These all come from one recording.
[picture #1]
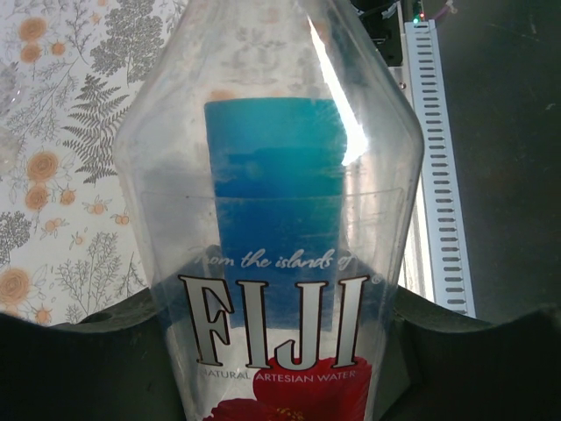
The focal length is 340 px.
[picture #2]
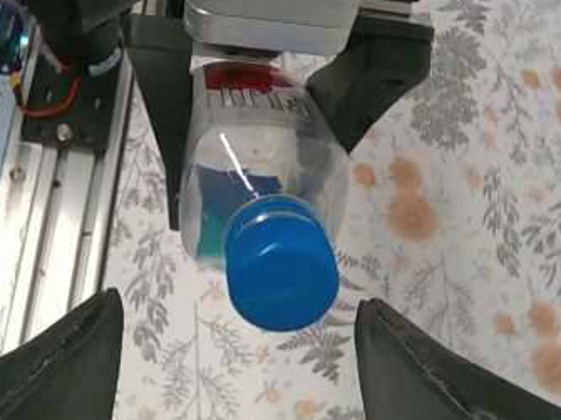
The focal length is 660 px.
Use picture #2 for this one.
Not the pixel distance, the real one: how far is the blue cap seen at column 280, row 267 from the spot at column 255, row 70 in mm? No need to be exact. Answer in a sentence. It comes to 121mm.
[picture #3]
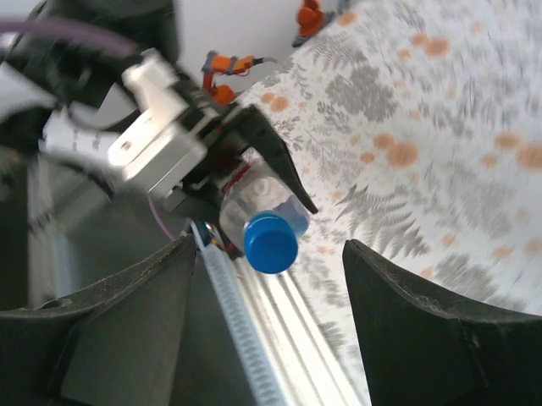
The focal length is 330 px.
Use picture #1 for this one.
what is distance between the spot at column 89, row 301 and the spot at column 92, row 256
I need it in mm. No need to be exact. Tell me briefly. approx 50mm
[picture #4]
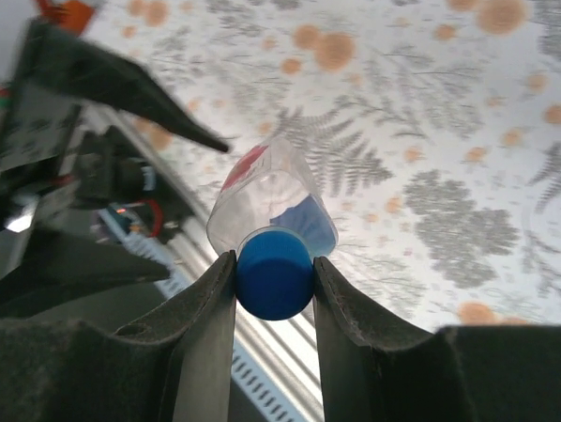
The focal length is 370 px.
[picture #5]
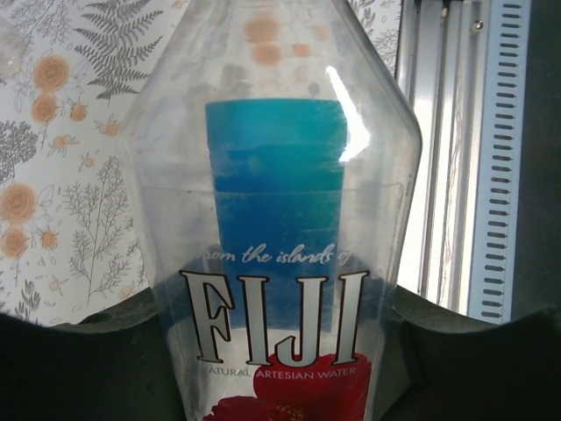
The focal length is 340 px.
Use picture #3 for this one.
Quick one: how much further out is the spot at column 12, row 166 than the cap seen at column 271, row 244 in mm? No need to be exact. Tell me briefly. Around 945mm deeper.
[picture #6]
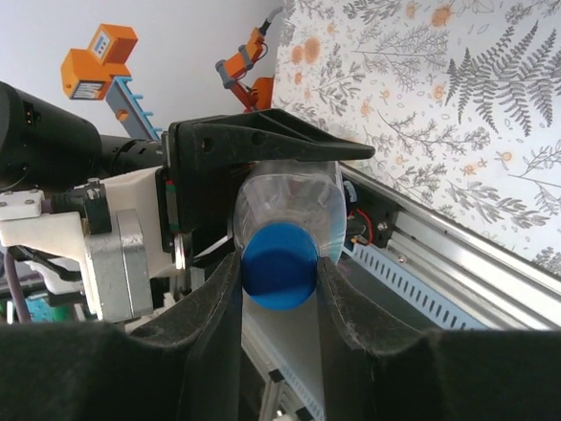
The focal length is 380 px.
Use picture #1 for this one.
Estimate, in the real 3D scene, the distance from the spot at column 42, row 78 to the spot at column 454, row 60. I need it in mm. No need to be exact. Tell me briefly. approx 546mm
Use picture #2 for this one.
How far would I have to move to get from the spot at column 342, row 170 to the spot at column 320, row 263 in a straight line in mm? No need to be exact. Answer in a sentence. The distance is about 63mm.
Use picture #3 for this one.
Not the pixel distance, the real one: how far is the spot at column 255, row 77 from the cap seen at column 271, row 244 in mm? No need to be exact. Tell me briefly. roughly 726mm
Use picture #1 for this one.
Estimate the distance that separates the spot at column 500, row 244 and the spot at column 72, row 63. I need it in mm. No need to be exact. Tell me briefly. Just about 584mm.
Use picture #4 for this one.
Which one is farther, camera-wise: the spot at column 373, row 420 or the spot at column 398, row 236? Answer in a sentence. The spot at column 398, row 236 is the more distant one.
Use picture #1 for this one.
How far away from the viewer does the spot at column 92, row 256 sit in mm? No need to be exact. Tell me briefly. Roughly 394mm.
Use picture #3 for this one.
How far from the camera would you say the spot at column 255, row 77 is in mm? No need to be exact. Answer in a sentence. I'd say 827mm.
